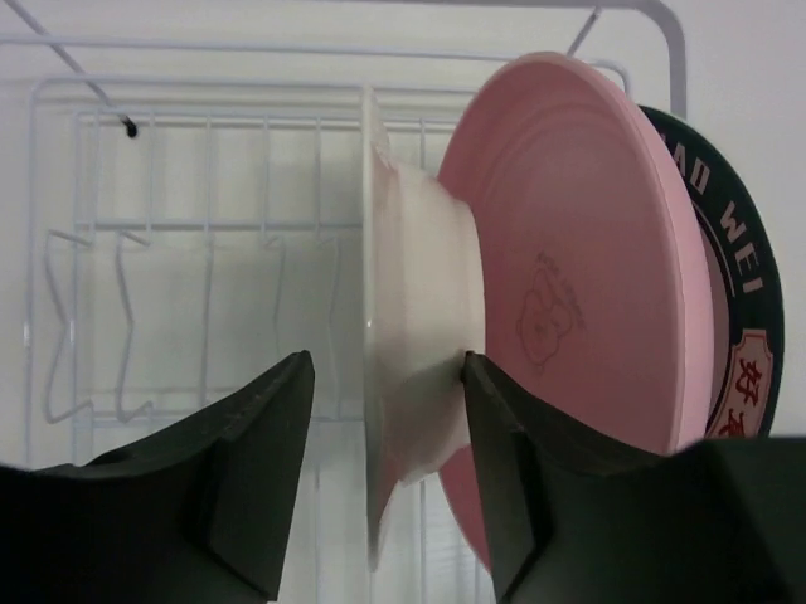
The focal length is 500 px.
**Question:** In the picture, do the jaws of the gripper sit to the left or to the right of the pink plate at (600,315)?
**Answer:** Left

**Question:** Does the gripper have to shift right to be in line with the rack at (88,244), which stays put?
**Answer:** No

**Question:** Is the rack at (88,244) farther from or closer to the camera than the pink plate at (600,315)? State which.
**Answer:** Farther

